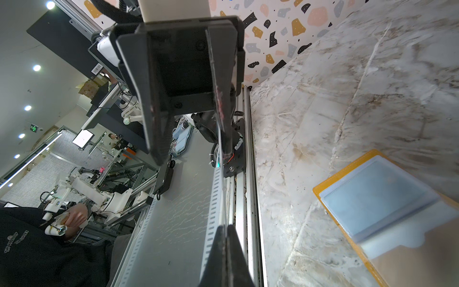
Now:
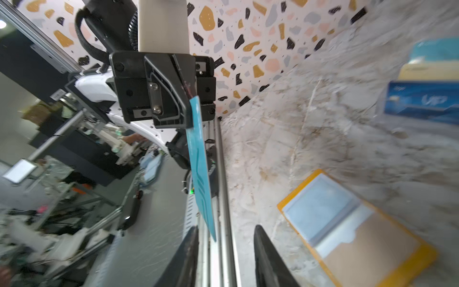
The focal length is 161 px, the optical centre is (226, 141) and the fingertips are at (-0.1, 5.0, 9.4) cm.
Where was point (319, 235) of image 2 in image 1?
[367, 231]
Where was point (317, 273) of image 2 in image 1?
[360, 274]
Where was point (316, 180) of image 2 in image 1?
[369, 164]
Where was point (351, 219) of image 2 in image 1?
[419, 218]
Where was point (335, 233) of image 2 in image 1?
[392, 232]
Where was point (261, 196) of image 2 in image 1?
[293, 176]
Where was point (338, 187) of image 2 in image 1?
[403, 175]
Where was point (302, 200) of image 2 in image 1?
[347, 187]
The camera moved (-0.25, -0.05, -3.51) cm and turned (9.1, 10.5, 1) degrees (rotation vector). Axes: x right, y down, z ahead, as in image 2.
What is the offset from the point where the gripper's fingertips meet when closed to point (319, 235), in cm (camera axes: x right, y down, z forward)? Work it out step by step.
In image 1: (367, 231)
Lens distortion: small
With the camera's turn undone = (367, 231) rotated by (-9.1, -10.5, -1) degrees = (334, 250)
Parallax in x = 334 - 319 = 15 px
Pixels from centre = 334 - 226 = 108 px
Depth = (focal length × move right - pixels from centre × move ahead) / parallax = (161 × (-0.25) - 108 × (-3.51)) / 15 = (-40.25 - (-379.08)) / 15 = 338.83 / 15 = 22.6 cm
Right of the camera ≈ 13.1 cm
Down from the camera ≈ 12.4 cm
Offset = (right, down, depth) - fingertips = (13.1, 12.4, 22.6) - (-0.1, 5.0, 9.4) = (13.2, 7.4, 13.2) cm
If I closed now, would that point be between the fingertips? no
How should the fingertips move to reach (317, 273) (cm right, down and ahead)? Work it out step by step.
In image 1: (360, 274)
Lens distortion: small
With the camera's turn undone = (360, 274) rotated by (-9.1, -10.5, -1) degrees = (334, 298)
Parallax in y = 298 - 273 = 25 px
Pixels from centre = 298 - 141 = 157 px
Depth = (focal length × move down - pixels from centre × move ahead) / parallax = (161 × (-0.05) - 157 × (-3.51)) / 25 = (-8.05 - (-551.07)) / 25 = 543.02 / 25 = 21.7 cm
Right of the camera ≈ 12.3 cm
Down from the camera ≈ 16.7 cm
Offset = (right, down, depth) - fingertips = (12.3, 16.7, 21.7) - (-0.1, 5.0, 9.4) = (12.4, 11.7, 12.3) cm
If I closed now, would that point be between the fingertips? no
